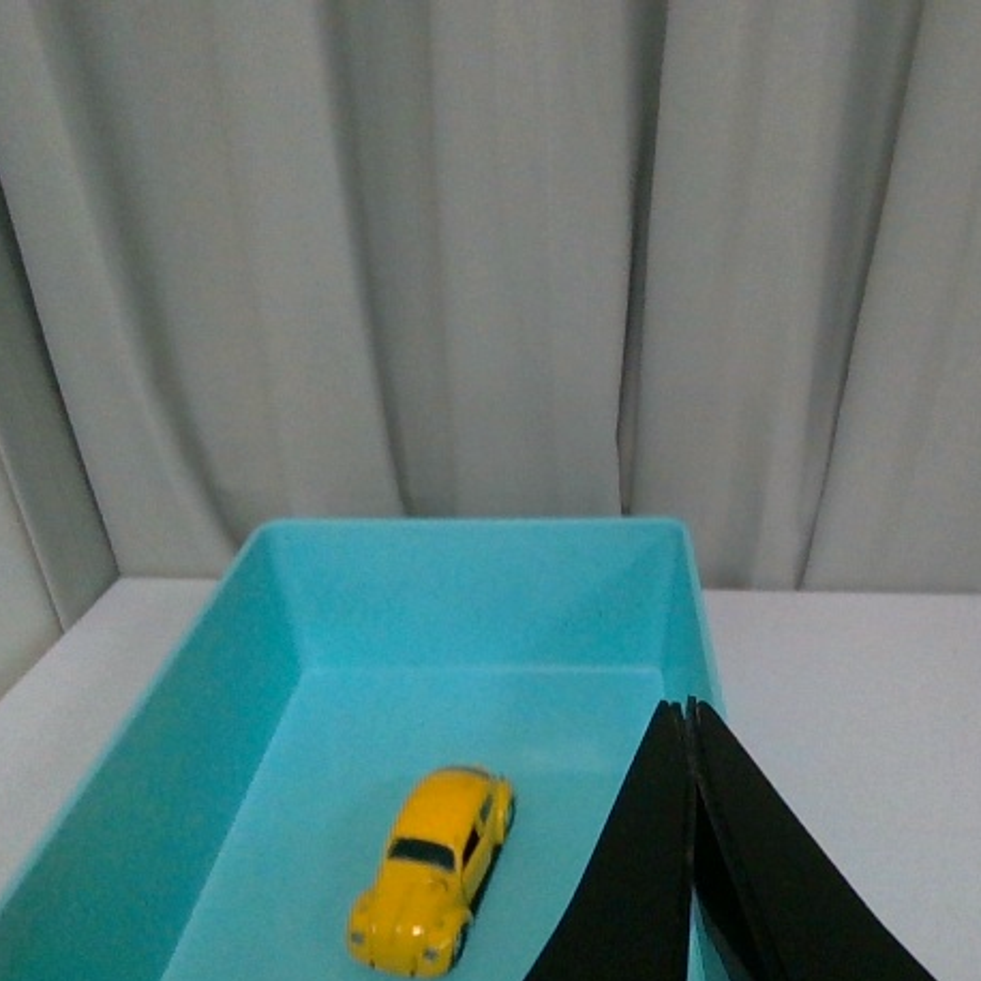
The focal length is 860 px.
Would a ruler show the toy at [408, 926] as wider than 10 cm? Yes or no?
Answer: No
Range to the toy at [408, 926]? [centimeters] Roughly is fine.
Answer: Roughly 33 cm from the viewpoint.
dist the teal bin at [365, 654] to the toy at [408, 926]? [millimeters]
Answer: Roughly 209 mm in a straight line.
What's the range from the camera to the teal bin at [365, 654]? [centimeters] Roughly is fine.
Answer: Maybe 51 cm.
